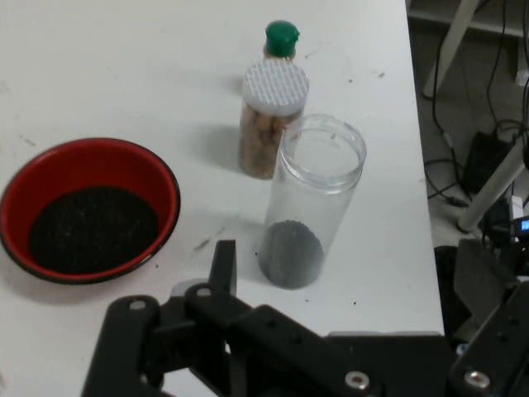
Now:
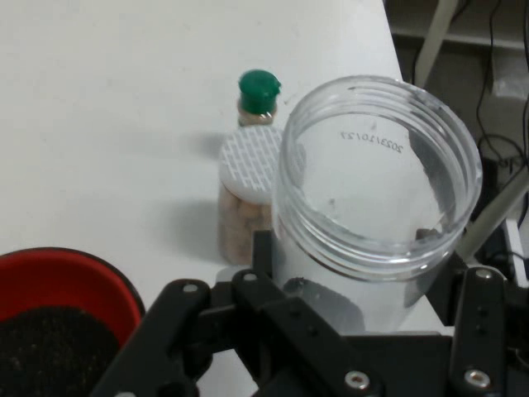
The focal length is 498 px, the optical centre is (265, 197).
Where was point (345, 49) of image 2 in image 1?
[362, 17]
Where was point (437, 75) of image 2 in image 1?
[462, 63]
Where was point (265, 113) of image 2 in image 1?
[285, 57]
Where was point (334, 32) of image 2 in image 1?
[355, 2]
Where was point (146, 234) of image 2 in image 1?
[182, 146]
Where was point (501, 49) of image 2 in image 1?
[527, 43]
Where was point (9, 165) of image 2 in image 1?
[78, 84]
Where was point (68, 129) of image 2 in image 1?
[125, 62]
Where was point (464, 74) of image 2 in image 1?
[489, 64]
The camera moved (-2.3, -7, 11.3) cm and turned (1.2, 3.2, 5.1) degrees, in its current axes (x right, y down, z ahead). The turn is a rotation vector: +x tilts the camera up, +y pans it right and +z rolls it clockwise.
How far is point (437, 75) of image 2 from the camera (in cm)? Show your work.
Same point in image 1: (462, 63)
Lens distortion: small
Corrected for the turn = (462, 63) rotated by (-1.2, -3.2, -5.1) degrees = (418, 61)
Parallax in x = 418 - 437 = -19 px
Pixels from centre = 418 - 265 = 153 px
Depth = (focal length * move right - pixels from centre * move ahead) / parallax = (498 * (-2.3) - 153 * 11.3) / (-19) = (-1145.4 - 1728.9) / (-19) = -2874.3 / (-19) = 151.3 cm
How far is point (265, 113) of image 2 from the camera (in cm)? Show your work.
Same point in image 1: (285, 57)
Lens distortion: small
Corrected for the turn = (285, 57) rotated by (-1.2, -3.2, -5.1) degrees = (245, 68)
Parallax in y = 68 - 113 = -45 px
Pixels from centre = 68 - 197 = -129 px
Depth = (focal length * move down - pixels from centre * move ahead) / parallax = (498 * (-7) - (-129) * 11.3) / (-45) = (-3486 - (-1457.7)) / (-45) = -2028.3 / (-45) = 45.1 cm
